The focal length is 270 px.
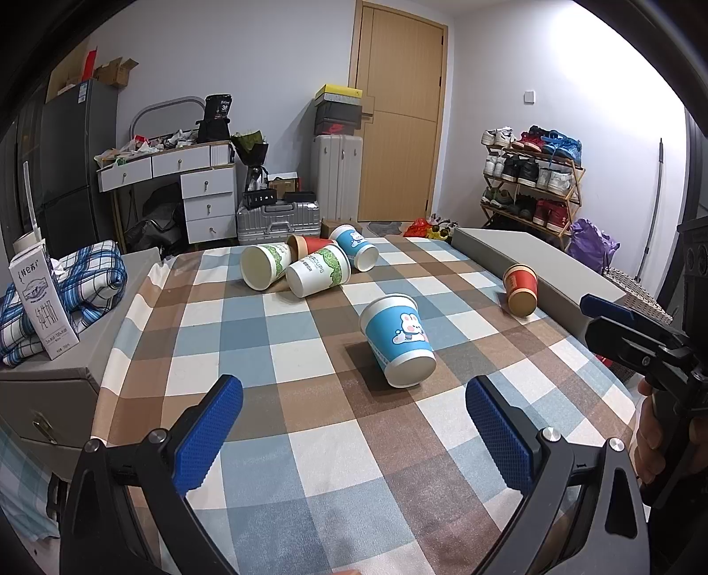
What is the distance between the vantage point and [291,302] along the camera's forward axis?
0.390 meters

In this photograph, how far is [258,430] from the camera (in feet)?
0.688

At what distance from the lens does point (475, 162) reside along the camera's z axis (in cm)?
185.3

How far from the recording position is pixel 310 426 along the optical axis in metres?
0.221

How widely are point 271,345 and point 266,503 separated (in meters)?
0.184

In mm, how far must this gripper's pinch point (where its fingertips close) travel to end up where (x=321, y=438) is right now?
117

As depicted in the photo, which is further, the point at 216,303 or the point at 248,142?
the point at 248,142

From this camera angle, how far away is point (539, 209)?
3.823 feet

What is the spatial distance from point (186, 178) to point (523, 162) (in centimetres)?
192.5

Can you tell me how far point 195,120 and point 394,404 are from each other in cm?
210.5

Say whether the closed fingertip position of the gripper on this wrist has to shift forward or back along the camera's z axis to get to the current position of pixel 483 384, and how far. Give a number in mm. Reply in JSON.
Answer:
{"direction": "back", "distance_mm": 36}

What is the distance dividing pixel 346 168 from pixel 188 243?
1.159m

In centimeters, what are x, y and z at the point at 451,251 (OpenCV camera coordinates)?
(24.3, -13.0, 64.6)

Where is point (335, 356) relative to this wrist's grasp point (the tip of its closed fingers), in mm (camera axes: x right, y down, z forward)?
(-22, 25, 172)

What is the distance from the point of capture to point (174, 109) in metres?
1.231

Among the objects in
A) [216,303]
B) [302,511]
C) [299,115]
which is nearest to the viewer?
[302,511]

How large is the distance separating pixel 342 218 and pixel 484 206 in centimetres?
95.3

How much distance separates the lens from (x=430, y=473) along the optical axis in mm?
185

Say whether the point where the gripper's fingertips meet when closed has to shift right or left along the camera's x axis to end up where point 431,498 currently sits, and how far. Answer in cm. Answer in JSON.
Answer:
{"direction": "right", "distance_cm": 6.0}

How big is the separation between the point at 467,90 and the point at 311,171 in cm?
154.8

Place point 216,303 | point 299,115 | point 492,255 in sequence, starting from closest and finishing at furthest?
point 216,303 < point 492,255 < point 299,115

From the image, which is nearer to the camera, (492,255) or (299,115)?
(492,255)

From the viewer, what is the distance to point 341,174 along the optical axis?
5.144 ft

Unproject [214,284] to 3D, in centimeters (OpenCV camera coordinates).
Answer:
(-23.6, -3.2, 41.7)

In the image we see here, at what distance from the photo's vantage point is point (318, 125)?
5.265 feet

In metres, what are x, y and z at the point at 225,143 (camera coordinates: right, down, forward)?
(-0.772, -0.956, 1.291)

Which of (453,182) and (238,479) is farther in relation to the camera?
(453,182)
